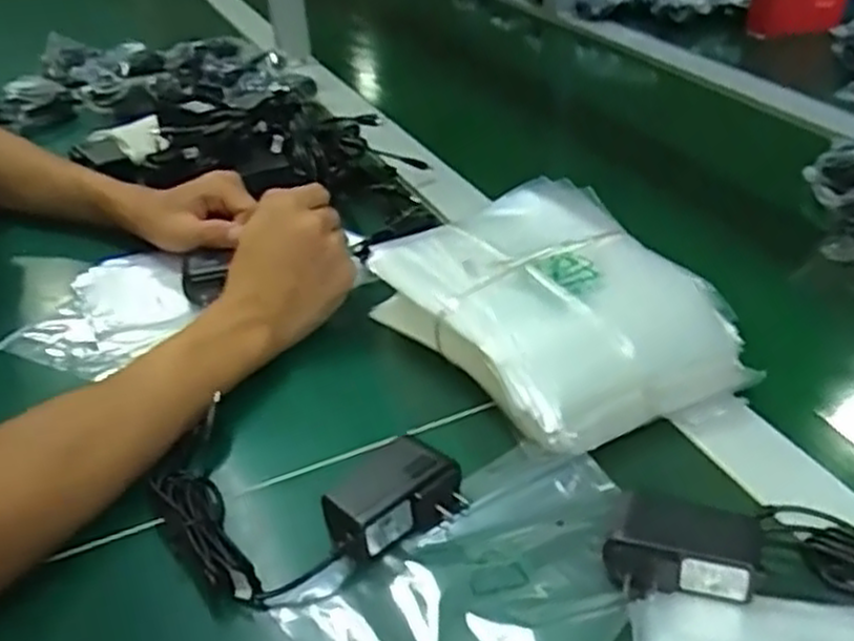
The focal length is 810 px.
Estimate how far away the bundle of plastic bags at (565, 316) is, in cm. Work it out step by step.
Opposite edges: (370, 248), (762, 378)
True size ≈ 28.0 cm
Size in pixels = √((762 − 370)² + (378 − 248)²) = 413 px
Depth = focal length × true size / size in pixels = 810 × 28.0 / 413 = 54.9 cm
